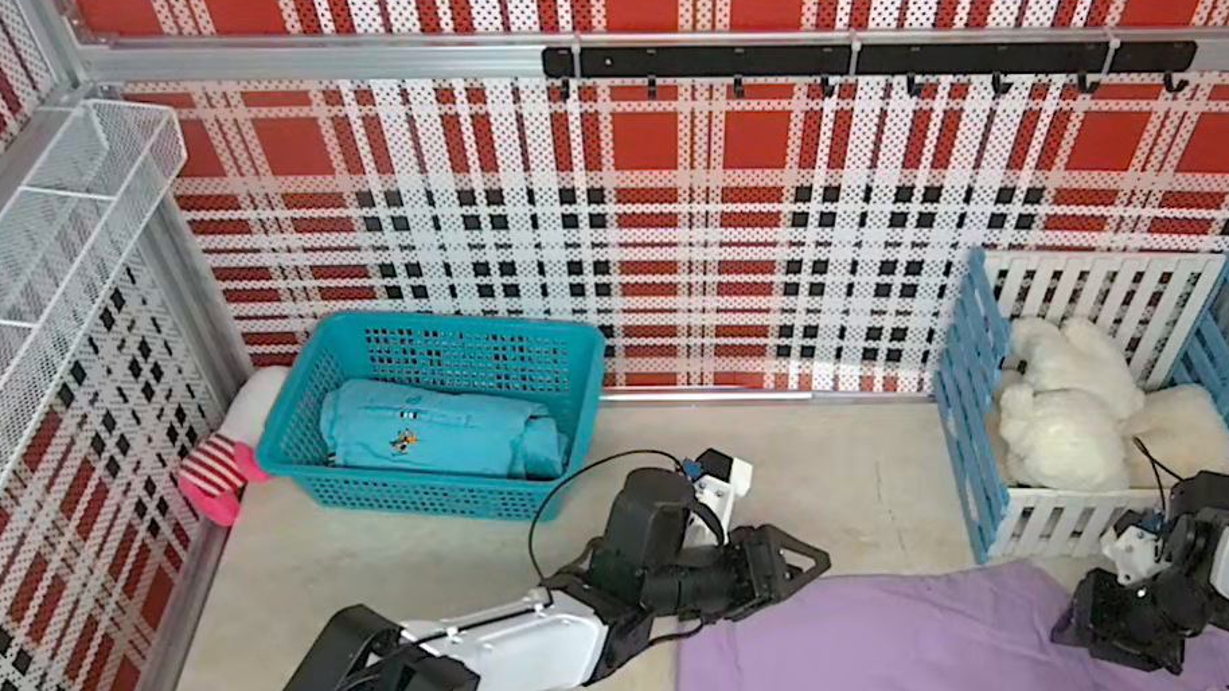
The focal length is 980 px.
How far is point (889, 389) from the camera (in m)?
1.274
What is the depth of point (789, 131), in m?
1.011
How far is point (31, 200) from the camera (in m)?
0.803
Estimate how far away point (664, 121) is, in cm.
99.4
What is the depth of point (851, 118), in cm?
99.7
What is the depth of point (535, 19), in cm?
91.2
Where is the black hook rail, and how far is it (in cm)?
(1091, 59), 90.0 cm
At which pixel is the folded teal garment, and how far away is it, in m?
(366, 425), 1.100 m
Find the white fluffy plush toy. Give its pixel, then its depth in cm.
(1072, 394), 101.8 cm
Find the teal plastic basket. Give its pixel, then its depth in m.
(457, 417), 1.097 m
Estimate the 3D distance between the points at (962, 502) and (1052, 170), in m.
0.368
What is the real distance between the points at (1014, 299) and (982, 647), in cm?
41.5
